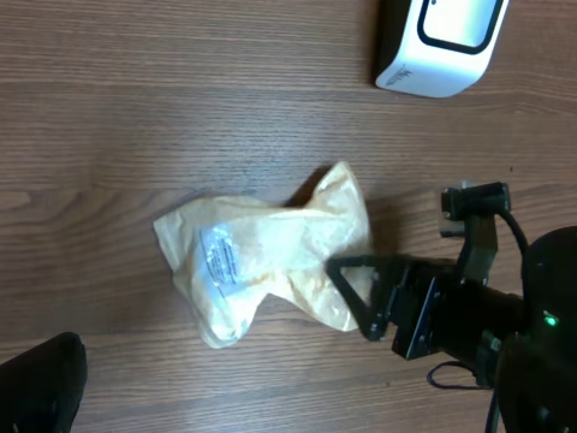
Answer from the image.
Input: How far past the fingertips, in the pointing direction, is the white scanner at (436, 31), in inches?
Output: 11.4 inches
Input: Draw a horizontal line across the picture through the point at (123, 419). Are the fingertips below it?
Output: no
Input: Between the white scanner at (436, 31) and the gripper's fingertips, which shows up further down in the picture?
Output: the gripper's fingertips
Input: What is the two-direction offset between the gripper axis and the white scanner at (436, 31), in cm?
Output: 12.6 centimeters right, 6.9 centimeters up
